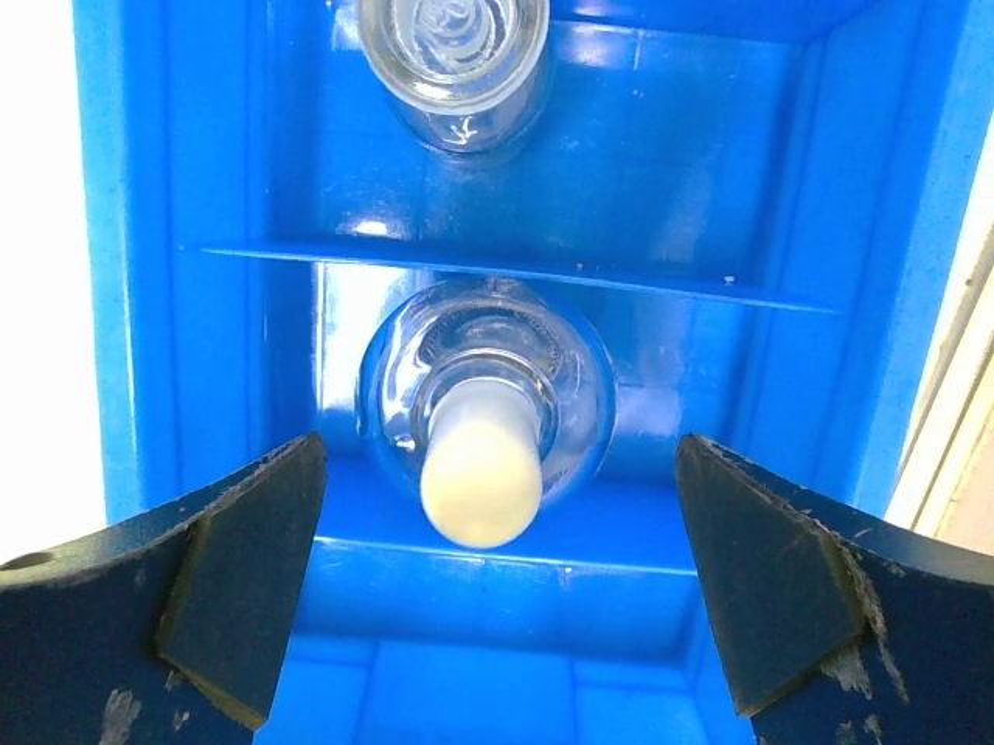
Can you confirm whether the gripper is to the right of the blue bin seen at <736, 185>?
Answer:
No.
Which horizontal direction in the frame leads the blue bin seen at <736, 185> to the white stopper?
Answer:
Left.
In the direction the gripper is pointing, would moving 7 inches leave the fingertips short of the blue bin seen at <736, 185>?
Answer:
No.
